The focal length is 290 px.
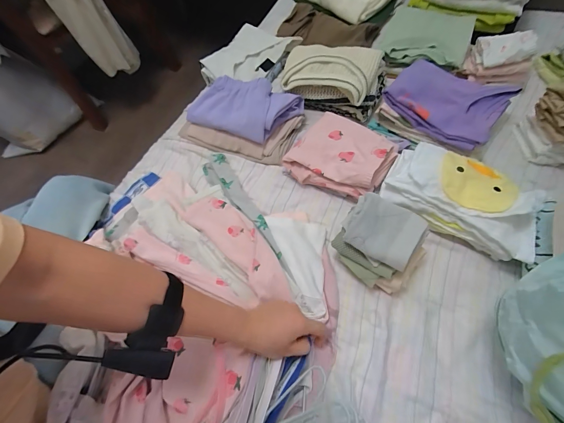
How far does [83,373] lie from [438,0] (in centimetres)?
98.7

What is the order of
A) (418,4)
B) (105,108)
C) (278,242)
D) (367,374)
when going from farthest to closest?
(105,108)
(418,4)
(278,242)
(367,374)

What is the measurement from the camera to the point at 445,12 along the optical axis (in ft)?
2.253

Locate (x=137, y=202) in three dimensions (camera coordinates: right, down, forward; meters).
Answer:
(-0.274, -0.017, 0.548)

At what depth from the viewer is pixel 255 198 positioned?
0.568 meters

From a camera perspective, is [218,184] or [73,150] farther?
[73,150]

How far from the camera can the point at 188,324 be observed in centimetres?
32.3

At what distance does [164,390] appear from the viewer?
395 millimetres

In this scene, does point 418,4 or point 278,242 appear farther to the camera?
point 418,4

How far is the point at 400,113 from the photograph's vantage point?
561 millimetres

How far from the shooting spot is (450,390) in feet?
1.294

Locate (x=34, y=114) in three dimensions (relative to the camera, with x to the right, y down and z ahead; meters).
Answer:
(-1.087, -0.426, 1.264)

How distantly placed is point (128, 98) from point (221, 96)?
4.086ft

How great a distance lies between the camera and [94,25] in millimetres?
1076

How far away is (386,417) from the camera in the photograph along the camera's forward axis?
0.387m

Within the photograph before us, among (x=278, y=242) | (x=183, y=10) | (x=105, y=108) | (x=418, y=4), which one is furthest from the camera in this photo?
(x=105, y=108)

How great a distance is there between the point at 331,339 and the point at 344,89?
0.470 m

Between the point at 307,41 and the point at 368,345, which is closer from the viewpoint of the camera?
the point at 368,345

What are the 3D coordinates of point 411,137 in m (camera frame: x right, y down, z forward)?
(0.260, -0.148, 0.580)

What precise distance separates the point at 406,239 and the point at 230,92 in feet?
1.584

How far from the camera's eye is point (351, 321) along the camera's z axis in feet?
1.471

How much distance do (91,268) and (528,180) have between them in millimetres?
700

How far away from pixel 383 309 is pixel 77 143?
1.572 m
